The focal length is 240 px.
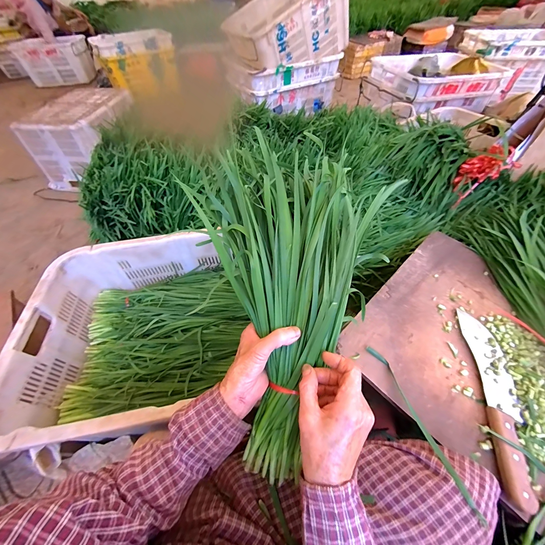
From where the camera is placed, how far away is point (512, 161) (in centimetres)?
63.1

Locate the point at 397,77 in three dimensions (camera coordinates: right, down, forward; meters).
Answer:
(0.661, -1.032, 1.273)

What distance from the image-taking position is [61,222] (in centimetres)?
124.8

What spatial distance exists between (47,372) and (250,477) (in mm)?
526

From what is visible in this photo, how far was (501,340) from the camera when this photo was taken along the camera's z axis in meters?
0.46

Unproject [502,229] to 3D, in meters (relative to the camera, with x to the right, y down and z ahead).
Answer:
(0.540, -0.100, 0.566)

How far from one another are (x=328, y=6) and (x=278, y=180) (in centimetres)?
159.5

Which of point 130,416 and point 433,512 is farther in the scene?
point 130,416

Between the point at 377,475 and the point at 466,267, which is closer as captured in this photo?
the point at 377,475

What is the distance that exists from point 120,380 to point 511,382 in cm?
77.3

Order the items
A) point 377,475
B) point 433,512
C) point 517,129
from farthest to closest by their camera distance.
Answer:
point 517,129, point 377,475, point 433,512

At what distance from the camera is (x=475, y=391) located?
1.339 ft

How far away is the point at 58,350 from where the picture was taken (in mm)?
596

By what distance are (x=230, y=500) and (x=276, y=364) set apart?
22.1 centimetres

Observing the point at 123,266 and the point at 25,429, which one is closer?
the point at 25,429

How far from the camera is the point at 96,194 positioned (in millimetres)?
866

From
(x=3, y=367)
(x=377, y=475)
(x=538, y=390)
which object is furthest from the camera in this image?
(x=3, y=367)

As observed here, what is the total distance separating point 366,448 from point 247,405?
19.8cm

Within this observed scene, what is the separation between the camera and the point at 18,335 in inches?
20.30

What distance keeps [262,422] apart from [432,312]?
397mm

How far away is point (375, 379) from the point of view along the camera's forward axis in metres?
0.42

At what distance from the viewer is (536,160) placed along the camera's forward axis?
23.73 inches

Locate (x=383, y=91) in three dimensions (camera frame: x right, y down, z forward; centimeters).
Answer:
(61.8, -100.6, 133.9)
